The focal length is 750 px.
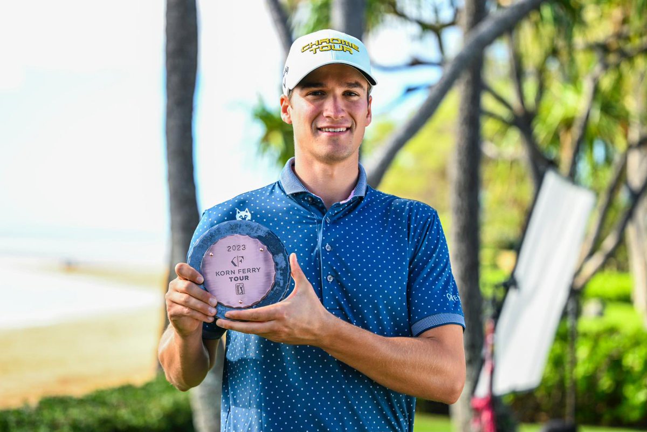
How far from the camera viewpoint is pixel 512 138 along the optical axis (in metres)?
13.7

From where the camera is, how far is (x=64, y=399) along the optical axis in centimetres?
603

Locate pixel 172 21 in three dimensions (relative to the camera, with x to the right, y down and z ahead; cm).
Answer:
(-78, -100, 389)

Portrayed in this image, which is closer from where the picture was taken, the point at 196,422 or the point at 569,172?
the point at 196,422

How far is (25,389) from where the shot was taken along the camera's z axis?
13.8 m

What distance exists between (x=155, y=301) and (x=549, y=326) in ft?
101

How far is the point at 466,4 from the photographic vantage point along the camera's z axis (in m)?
6.53

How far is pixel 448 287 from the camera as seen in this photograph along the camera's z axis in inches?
73.5

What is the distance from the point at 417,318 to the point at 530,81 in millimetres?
20435

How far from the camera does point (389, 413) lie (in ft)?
5.90

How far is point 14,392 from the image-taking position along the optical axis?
536 inches

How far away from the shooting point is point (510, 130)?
1365 cm

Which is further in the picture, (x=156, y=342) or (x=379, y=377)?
(x=156, y=342)

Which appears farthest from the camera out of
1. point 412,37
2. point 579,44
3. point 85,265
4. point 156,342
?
point 85,265

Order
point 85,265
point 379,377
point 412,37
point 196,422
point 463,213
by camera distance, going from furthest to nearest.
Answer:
point 85,265
point 412,37
point 463,213
point 196,422
point 379,377

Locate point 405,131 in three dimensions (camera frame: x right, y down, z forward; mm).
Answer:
(484, -500, 4465)

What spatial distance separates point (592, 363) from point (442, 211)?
25.1 meters

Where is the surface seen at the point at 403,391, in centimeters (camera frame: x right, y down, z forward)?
(18, 41, 175)

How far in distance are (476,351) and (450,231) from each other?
3.47 feet

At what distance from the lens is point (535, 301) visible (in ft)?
15.8

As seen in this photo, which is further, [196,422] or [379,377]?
[196,422]

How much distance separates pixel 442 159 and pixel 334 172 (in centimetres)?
3008

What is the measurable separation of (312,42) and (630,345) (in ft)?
27.7
